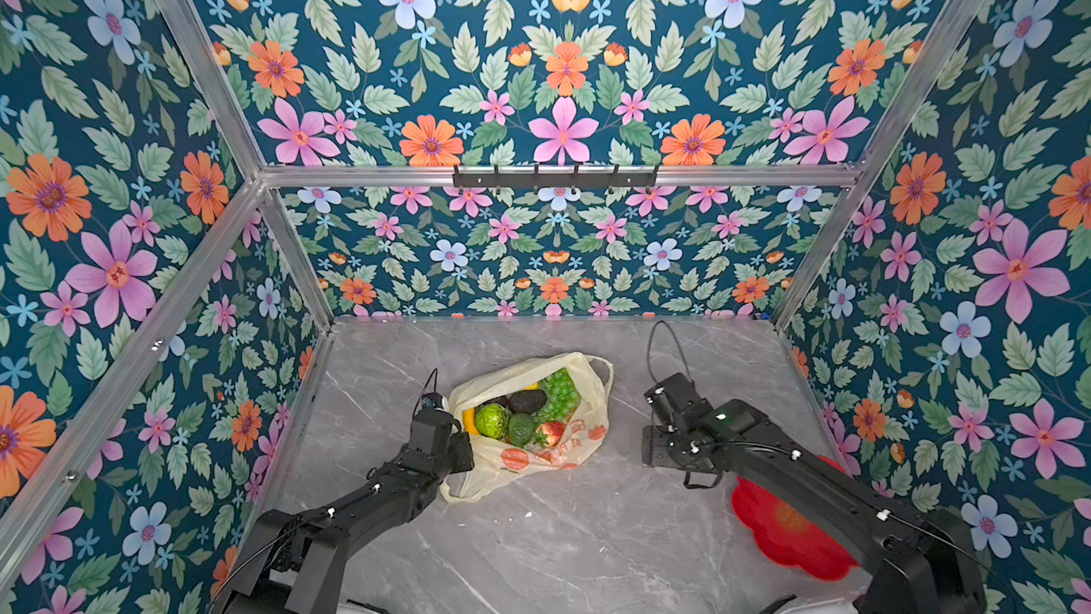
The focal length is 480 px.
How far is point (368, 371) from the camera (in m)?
1.132
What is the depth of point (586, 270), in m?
1.161
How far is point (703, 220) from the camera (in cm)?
105.6
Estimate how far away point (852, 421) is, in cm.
101.1
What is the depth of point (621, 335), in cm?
120.9
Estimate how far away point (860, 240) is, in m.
0.988
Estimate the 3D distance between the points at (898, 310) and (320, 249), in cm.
120.1
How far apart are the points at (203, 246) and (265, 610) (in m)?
0.637
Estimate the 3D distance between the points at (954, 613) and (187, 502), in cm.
103.4
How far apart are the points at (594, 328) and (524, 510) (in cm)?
51.0
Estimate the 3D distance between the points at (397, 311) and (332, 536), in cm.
86.4
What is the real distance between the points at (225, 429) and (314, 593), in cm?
59.2
